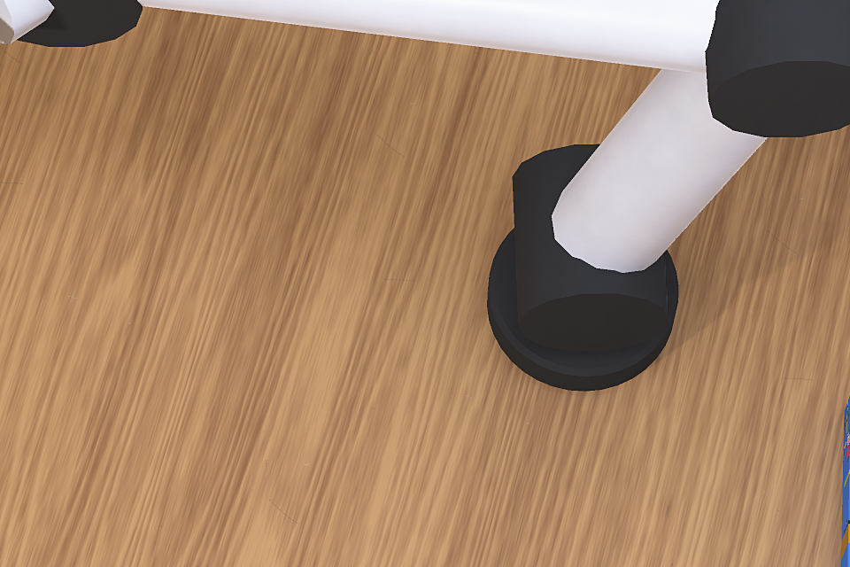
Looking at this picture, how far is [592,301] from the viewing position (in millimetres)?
2256

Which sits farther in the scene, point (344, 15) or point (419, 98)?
point (419, 98)

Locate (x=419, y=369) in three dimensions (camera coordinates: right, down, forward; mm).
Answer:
(-4, 59, 2377)

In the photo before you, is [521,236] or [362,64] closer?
[521,236]

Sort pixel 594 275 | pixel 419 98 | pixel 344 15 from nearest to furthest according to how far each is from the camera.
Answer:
pixel 344 15 < pixel 594 275 < pixel 419 98

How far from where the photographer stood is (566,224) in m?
2.248

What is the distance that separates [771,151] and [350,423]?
1.193ft

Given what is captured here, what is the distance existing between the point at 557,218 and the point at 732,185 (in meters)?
0.220

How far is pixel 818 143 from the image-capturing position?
245.3 centimetres

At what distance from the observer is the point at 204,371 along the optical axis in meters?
2.373

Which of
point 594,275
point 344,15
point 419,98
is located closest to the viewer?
point 344,15

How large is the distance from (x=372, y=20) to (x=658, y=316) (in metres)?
0.327

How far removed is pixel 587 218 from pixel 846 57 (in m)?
0.308

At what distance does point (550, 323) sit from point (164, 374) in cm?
27.8

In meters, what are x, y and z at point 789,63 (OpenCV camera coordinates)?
(0.206, -0.124, 1.951)

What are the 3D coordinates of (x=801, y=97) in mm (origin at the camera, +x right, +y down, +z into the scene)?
(217, -107, 1991)

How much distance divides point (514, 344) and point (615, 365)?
0.070 metres

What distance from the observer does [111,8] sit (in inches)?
84.80

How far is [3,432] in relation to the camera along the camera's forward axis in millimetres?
2351

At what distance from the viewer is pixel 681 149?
82.76 inches

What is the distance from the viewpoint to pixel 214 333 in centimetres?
238.4

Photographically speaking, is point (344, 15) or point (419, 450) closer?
point (344, 15)

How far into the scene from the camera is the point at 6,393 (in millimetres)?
2363
